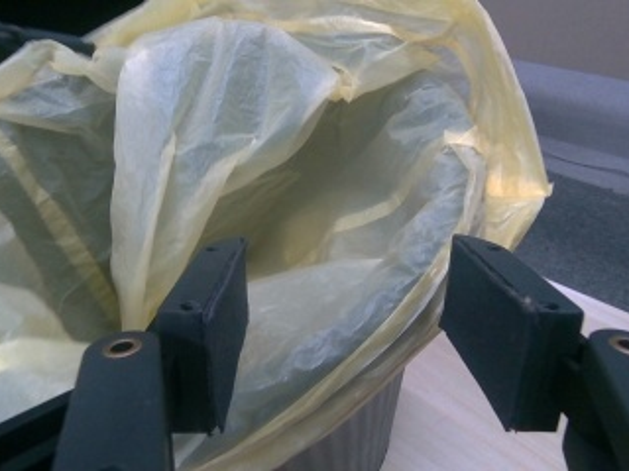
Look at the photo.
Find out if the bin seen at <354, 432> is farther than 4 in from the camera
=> Yep.
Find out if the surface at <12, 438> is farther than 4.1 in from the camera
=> Nope.
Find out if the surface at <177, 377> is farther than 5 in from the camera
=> Nope.
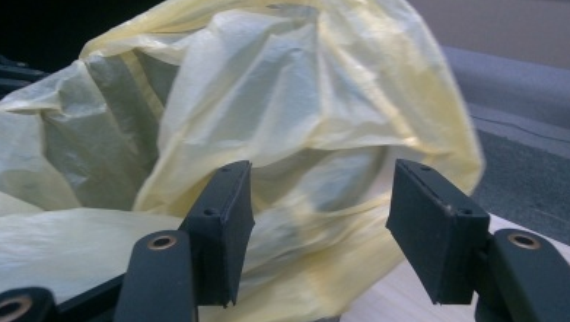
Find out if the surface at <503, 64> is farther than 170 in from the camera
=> Nope.
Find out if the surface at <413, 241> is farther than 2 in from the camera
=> Yep.
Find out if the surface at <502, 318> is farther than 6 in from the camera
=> Nope.
